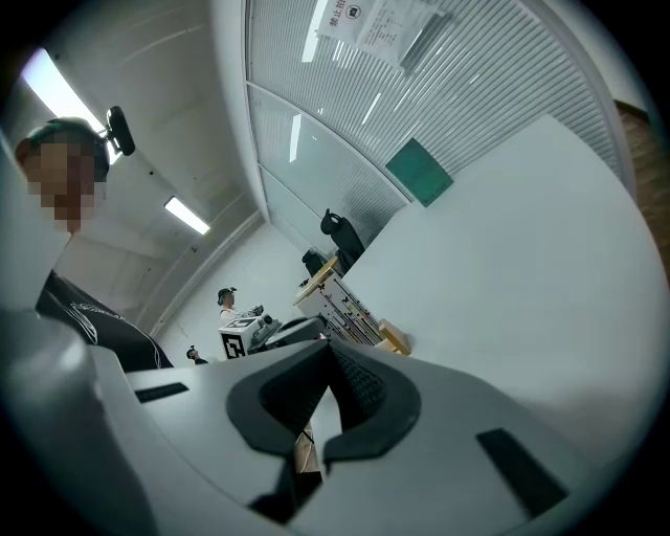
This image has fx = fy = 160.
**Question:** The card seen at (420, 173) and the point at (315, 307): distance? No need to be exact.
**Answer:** 68 centimeters

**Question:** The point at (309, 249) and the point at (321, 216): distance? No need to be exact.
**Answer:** 174 centimeters

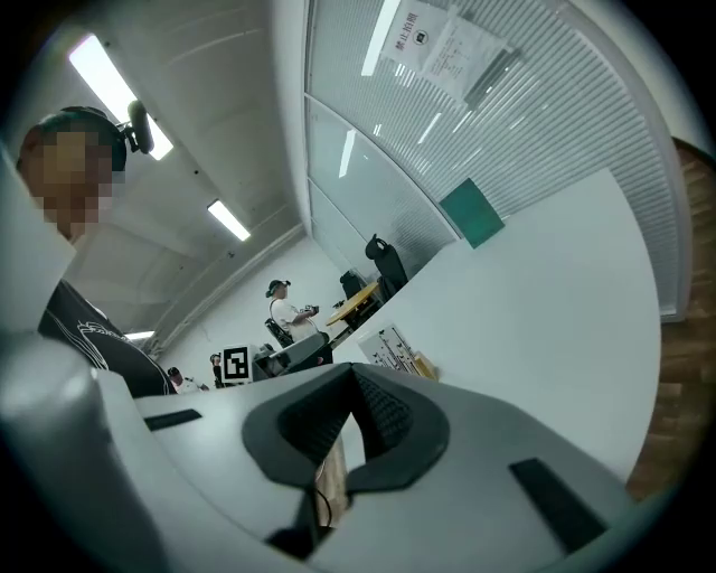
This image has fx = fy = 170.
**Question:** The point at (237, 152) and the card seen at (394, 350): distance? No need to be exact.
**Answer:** 350 centimeters

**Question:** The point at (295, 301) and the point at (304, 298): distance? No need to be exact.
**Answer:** 25 centimeters

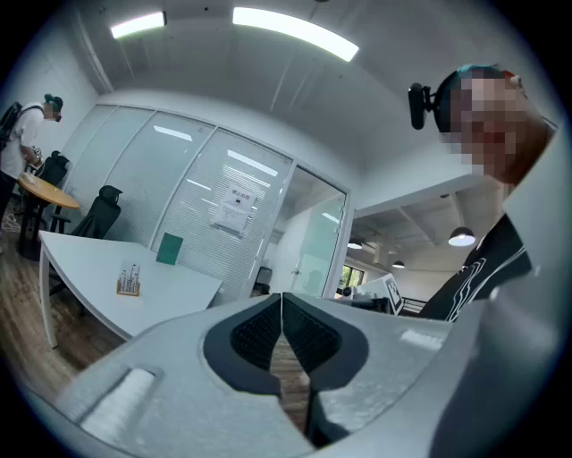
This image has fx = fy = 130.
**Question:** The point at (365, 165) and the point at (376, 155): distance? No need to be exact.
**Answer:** 28 centimeters

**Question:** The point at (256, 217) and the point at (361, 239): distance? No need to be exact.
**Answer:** 398 centimeters

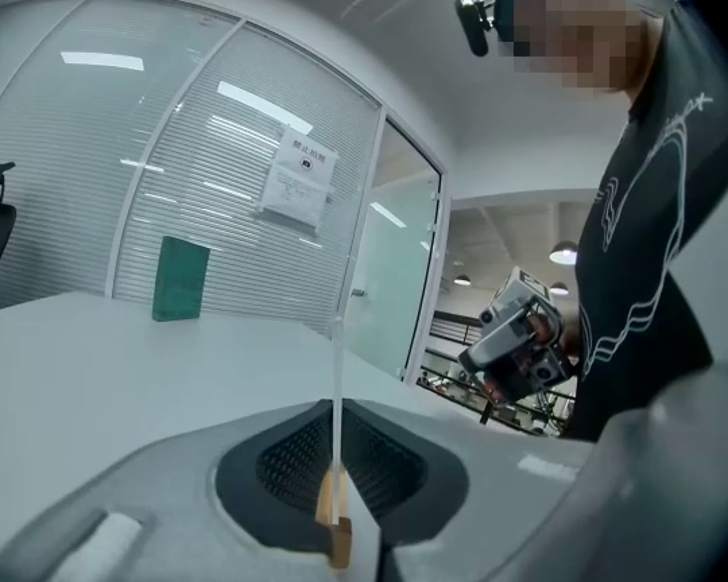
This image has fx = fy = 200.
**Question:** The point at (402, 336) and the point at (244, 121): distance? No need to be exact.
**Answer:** 192 centimeters

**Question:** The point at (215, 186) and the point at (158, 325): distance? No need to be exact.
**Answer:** 62 centimeters

